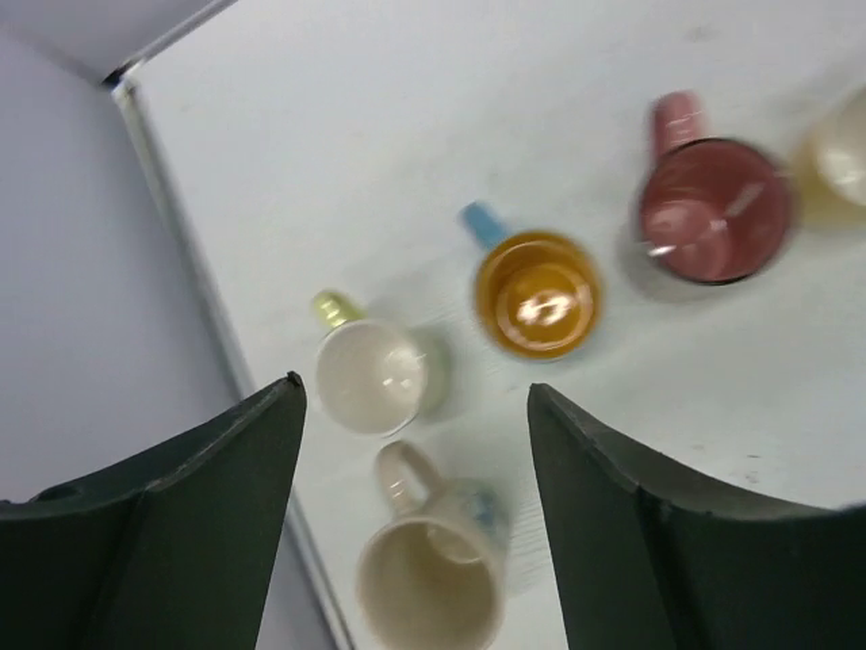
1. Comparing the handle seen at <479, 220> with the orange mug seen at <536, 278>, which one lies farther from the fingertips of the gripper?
orange mug
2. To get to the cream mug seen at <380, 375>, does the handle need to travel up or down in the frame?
down
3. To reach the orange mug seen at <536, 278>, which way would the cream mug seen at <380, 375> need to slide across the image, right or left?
right
